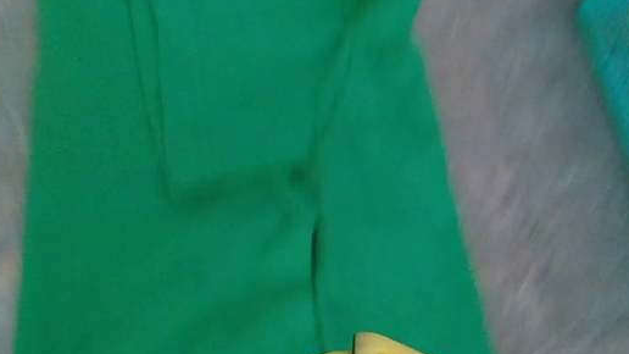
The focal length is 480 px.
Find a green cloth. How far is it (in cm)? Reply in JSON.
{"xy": [240, 202], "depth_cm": 24.7}
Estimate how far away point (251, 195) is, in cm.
25.1
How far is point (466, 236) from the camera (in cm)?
31.3
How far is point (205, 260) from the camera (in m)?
0.23
